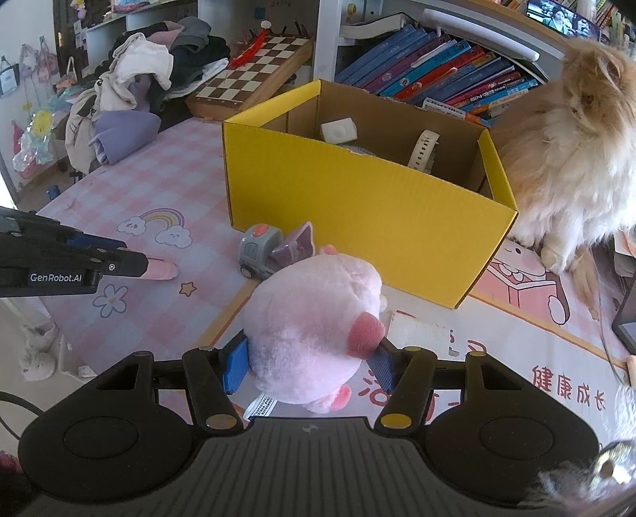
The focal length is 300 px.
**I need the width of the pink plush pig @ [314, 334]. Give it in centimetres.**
Just about 5.8 cm.

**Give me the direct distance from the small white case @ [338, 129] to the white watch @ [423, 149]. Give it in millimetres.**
It comes to 107 mm.

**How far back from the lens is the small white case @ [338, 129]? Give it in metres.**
I'd estimate 0.338 m.

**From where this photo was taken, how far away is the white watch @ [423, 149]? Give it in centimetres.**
The depth is 31.4 cm.

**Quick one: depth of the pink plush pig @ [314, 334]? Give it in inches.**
4.5 in or so.

